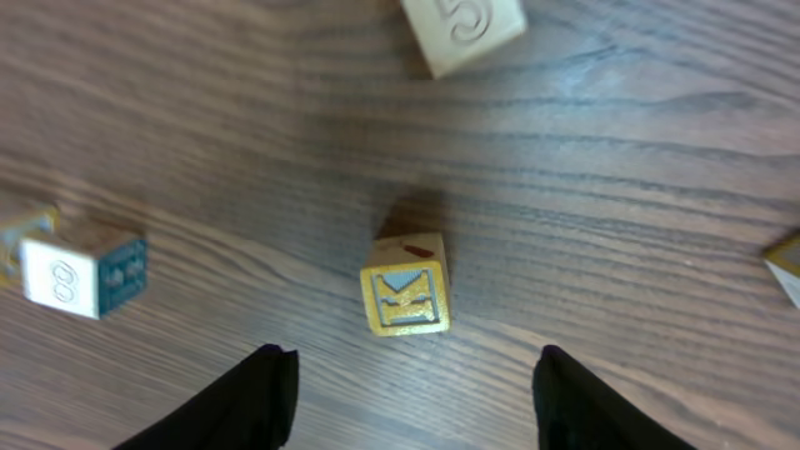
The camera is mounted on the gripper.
1. Express, in the camera's frame, the shift needed to bring the blue-edged cube at pixel [84, 263] to the location of the yellow cube at pixel [404, 273]: left/right, up/down, forward/back.
right: 12.8 centimetres, down: 0.2 centimetres and back: 1.4 centimetres
2. Given a 2 centimetres finger opening, is the yellow cube at pixel [404, 273] too wide?
yes
